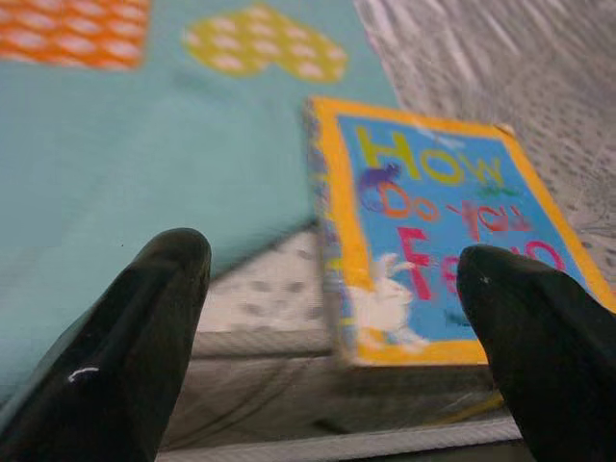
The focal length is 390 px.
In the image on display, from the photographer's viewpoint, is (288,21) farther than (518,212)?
Yes

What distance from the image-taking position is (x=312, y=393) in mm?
170

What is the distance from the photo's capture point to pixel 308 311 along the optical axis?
17.7 cm

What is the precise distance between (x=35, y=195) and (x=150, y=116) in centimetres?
7.7

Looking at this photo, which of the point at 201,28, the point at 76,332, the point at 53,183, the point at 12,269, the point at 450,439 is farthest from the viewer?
the point at 201,28

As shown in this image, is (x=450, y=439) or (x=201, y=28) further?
(x=201, y=28)

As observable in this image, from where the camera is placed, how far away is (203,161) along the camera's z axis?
0.690 feet

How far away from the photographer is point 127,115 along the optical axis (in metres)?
0.222

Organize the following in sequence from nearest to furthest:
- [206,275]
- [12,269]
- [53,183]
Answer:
1. [206,275]
2. [12,269]
3. [53,183]

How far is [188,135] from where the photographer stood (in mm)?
220

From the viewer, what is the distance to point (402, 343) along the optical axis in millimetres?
162

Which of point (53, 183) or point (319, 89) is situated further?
point (319, 89)

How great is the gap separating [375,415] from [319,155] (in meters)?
0.141

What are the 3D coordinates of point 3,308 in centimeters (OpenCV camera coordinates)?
(-11.2, 2.8, 14.1)

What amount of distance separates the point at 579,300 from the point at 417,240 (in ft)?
0.445

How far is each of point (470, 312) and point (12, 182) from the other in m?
0.200

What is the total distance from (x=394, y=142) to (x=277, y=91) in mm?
88

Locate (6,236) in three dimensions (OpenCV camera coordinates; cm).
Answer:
(-12.7, 0.2, 16.2)

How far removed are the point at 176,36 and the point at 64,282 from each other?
8.41 inches

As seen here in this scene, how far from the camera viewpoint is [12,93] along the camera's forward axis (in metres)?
0.216

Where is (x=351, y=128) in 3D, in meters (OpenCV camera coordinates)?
(0.025, -0.066, 0.249)

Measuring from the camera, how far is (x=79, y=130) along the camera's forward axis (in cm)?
20.8

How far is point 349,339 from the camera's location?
0.522ft
